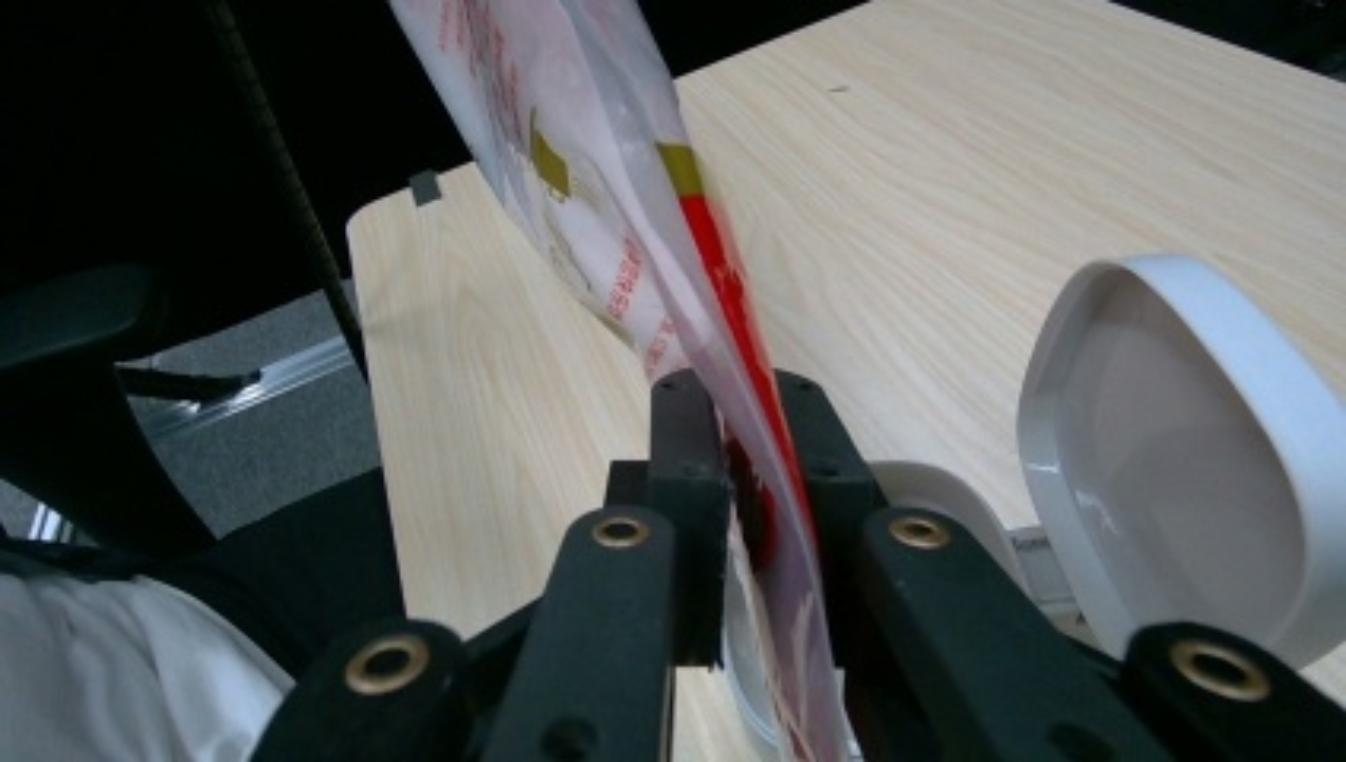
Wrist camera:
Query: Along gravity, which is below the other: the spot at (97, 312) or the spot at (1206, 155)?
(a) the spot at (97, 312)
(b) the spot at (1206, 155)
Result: (b) the spot at (1206, 155)
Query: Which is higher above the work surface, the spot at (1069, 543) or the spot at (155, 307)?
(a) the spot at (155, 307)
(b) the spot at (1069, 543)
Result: (b) the spot at (1069, 543)
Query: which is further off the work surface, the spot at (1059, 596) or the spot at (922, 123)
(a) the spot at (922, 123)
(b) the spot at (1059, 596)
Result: (b) the spot at (1059, 596)
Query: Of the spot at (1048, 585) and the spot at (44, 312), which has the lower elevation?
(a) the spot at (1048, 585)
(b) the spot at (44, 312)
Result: (b) the spot at (44, 312)
